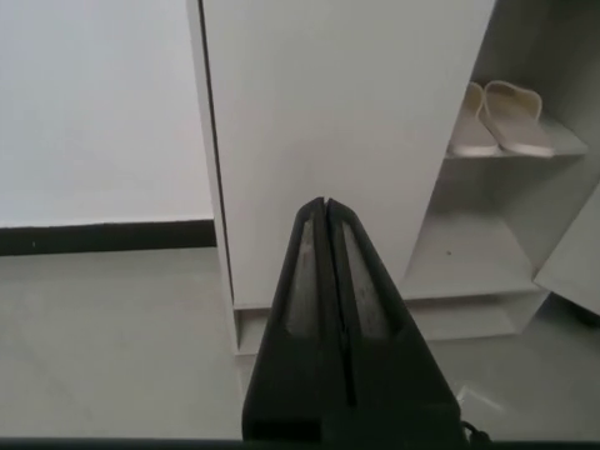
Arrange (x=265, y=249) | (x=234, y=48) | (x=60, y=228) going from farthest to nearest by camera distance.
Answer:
1. (x=60, y=228)
2. (x=265, y=249)
3. (x=234, y=48)

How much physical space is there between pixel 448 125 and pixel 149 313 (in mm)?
587

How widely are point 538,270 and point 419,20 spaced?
1.544 ft

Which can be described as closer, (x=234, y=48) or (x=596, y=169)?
(x=234, y=48)

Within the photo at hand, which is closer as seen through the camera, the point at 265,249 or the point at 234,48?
the point at 234,48

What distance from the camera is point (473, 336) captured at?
0.725 metres

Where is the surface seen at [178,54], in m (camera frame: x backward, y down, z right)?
(-0.592, -0.250, -0.179)

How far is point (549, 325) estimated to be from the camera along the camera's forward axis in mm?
768

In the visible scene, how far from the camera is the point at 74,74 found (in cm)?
59.3

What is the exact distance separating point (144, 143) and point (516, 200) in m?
0.643

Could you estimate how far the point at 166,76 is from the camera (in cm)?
61.1

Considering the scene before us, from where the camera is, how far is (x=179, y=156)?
704 mm

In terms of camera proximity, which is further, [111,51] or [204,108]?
[111,51]

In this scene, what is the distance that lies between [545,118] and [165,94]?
1.887 feet

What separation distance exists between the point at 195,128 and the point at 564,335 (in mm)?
762

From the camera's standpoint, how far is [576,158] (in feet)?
1.862

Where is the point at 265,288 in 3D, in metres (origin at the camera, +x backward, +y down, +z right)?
(-0.543, 0.084, -0.047)

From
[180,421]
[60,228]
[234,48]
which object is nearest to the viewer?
[234,48]

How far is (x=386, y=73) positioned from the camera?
368 mm

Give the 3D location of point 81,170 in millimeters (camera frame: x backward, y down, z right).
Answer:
(-699, -95, -381)

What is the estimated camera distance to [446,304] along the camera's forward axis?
751 mm

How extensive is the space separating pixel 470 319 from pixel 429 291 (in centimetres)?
16.8

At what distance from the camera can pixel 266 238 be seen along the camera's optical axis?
480 mm
